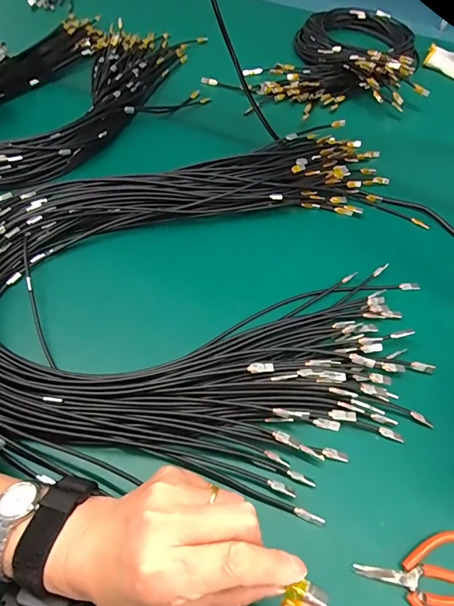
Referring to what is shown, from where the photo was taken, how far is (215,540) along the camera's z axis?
187 mm

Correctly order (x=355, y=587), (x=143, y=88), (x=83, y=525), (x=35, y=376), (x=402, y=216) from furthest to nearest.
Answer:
(x=143, y=88)
(x=402, y=216)
(x=35, y=376)
(x=355, y=587)
(x=83, y=525)

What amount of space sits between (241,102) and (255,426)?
0.575 metres

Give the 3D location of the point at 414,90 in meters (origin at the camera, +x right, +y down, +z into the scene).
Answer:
(0.331, -0.375, 0.679)

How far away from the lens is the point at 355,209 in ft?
1.696

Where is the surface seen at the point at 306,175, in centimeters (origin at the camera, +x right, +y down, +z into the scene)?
(10.7, -17.3, 52.1)

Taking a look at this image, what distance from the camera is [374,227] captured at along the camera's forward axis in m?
0.514

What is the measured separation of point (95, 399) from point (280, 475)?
0.169 metres

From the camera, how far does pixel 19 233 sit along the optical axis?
0.428 m

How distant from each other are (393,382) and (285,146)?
1.186ft

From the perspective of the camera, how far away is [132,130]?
0.618 meters

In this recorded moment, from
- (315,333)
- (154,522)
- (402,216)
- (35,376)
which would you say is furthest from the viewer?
(402,216)

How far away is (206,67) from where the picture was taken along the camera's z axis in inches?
31.76

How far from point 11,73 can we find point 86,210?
1.200 feet

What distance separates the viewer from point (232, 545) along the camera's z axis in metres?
0.187

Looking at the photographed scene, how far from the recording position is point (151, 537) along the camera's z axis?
18.6cm

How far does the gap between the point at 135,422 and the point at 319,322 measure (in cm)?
21.0

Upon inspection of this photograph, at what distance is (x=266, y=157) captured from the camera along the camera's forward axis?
20.99 inches

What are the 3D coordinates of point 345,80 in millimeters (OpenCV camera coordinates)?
(222, -417, 721)

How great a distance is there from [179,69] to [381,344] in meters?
0.652

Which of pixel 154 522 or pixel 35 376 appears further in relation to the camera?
pixel 35 376

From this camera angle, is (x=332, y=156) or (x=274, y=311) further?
(x=332, y=156)

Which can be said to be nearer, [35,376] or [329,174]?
[35,376]
